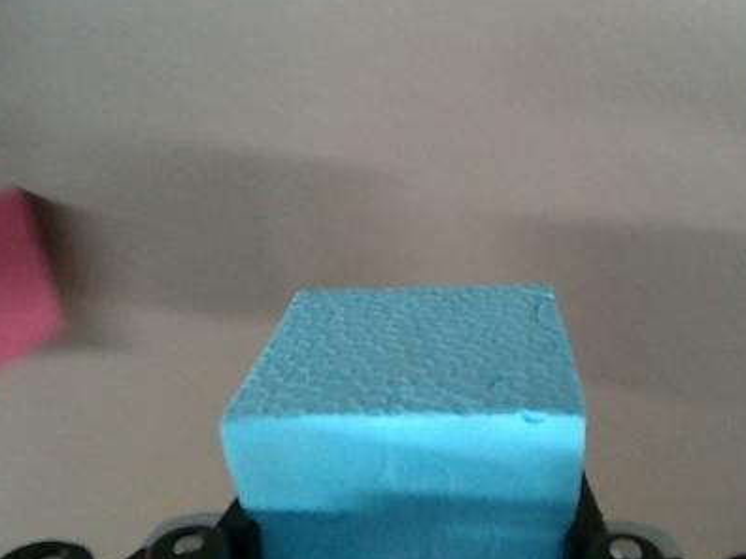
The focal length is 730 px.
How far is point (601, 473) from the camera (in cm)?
31.7
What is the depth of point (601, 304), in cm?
29.0
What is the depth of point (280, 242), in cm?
28.7
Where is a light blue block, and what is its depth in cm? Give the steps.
Pixel: (403, 431)
Edges: (235, 478), (580, 478)
Apparent size = 580 - 235 = 345 px
Physical size: about 5.7 cm
Depth = focal length * physical size / apparent size = 730 * 5.7 / 345 = 12.1 cm
